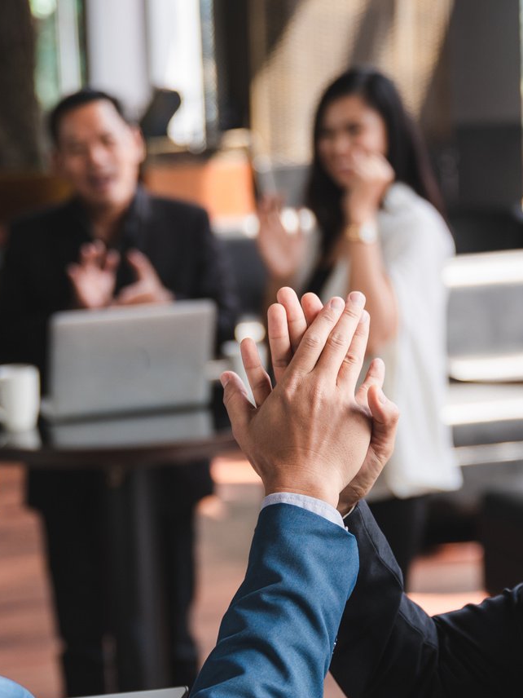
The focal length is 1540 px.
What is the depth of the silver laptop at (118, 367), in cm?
292.0
